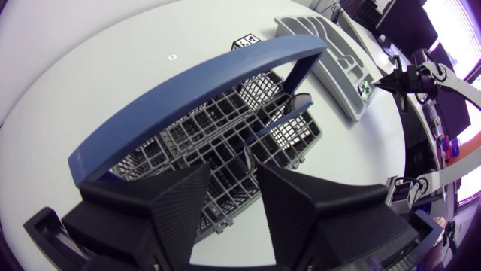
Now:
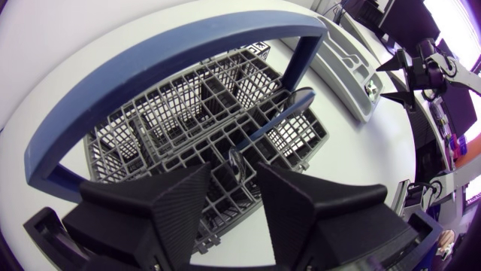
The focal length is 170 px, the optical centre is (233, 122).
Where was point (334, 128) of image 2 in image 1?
[327, 126]
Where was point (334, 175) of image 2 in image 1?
[326, 169]
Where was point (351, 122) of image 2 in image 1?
[343, 120]
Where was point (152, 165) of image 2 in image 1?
[173, 159]
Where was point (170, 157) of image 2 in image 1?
[190, 152]
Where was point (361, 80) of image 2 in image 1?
[354, 81]
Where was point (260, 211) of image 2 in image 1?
[260, 201]
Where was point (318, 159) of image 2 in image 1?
[313, 153]
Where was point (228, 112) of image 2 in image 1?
[238, 112]
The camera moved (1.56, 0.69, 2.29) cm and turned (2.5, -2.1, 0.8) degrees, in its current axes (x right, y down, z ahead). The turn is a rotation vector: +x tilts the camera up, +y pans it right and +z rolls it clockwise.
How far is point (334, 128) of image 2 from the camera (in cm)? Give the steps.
Same point in image 1: (327, 126)
Lens distortion: too large to triangulate
Depth by eye: about 32.0 cm
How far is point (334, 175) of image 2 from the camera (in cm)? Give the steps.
Same point in image 1: (326, 169)
Lens distortion: too large to triangulate
Depth by eye: about 27.0 cm
